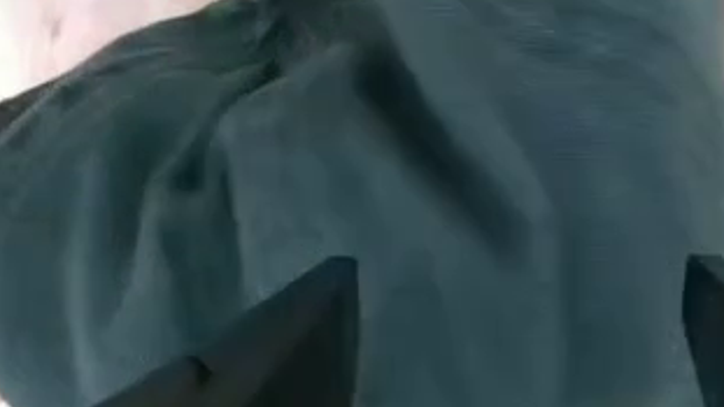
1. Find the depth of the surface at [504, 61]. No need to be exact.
15 cm
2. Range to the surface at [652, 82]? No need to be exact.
15 cm
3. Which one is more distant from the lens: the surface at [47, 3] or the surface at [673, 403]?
the surface at [47, 3]
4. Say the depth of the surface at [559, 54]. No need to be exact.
15 cm
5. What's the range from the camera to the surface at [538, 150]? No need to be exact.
15 cm
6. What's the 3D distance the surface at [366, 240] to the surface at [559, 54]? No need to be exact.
6 cm
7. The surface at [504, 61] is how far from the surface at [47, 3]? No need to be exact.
18 cm
